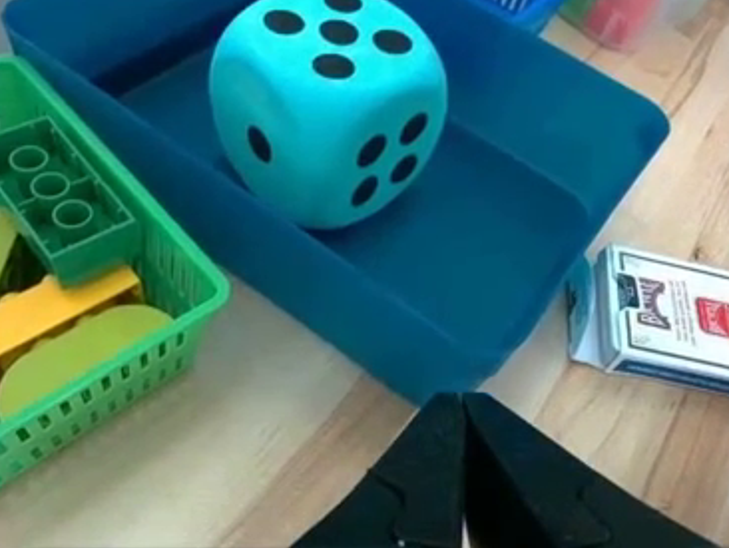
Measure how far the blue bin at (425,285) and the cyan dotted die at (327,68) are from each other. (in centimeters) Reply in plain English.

Measured point to point, the blue bin at (425,285) and the cyan dotted die at (327,68) are 11.0 cm apart.

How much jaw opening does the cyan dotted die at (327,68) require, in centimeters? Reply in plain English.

In reality, the cyan dotted die at (327,68) is 10.1 cm wide.

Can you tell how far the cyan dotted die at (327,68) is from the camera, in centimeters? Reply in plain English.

From the lens, the cyan dotted die at (327,68) is about 25.1 cm away.

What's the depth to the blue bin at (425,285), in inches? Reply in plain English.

The z-distance from the camera to the blue bin at (425,285) is 12.3 in.

